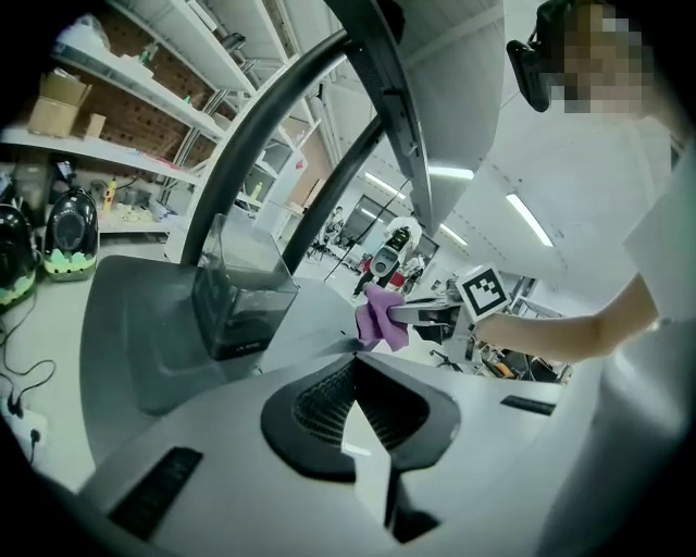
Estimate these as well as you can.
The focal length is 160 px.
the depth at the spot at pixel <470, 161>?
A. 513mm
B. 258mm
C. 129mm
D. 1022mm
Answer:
A
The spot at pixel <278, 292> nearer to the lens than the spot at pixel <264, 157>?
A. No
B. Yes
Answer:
B
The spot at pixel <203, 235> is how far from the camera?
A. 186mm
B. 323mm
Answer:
A
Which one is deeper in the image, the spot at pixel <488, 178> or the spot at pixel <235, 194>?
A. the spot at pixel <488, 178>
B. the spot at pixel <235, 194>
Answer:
A
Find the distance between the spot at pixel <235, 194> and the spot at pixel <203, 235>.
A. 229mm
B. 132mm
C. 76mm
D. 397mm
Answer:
C
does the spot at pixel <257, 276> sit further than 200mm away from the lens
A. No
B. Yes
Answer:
A
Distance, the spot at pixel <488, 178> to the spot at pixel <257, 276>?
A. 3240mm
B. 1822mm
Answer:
A
